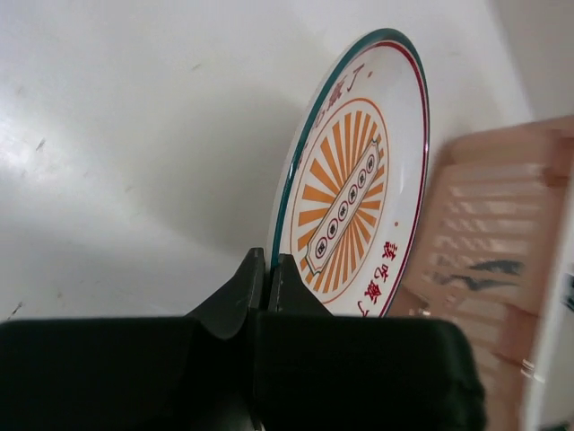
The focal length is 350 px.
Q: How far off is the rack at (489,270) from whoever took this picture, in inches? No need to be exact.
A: About 13 in.
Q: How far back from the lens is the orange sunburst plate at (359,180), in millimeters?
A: About 217 mm.
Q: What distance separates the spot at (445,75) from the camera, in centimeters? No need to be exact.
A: About 48 cm.
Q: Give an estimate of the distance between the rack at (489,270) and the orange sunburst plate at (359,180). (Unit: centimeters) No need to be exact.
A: About 21 cm.
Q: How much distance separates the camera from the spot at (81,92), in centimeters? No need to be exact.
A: About 20 cm.
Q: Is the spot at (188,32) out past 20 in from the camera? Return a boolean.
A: False
